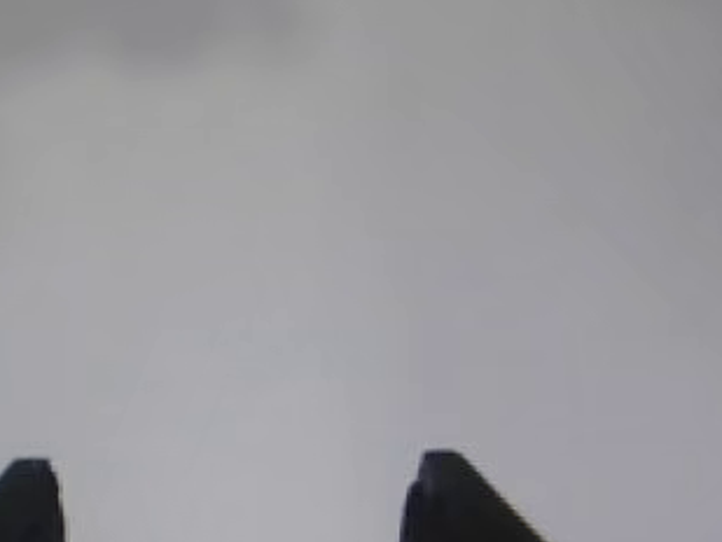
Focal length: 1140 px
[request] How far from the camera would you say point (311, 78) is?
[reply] 11.0 in or so.
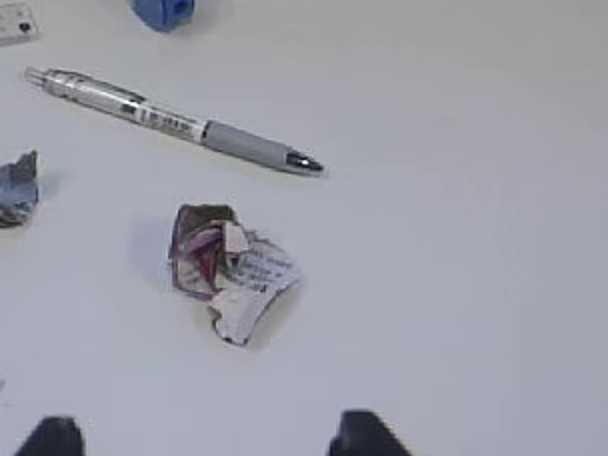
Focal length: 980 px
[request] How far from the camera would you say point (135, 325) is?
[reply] 15.1 in or so.
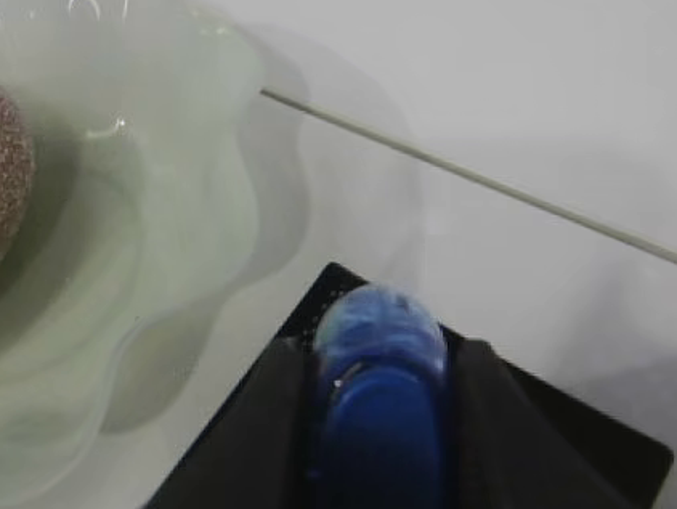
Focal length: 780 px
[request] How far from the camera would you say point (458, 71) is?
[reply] 12.6 in or so.
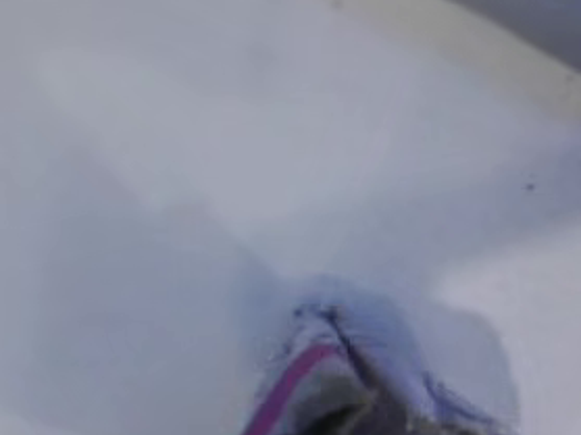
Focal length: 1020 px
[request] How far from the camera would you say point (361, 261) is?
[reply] 5.0 in or so.
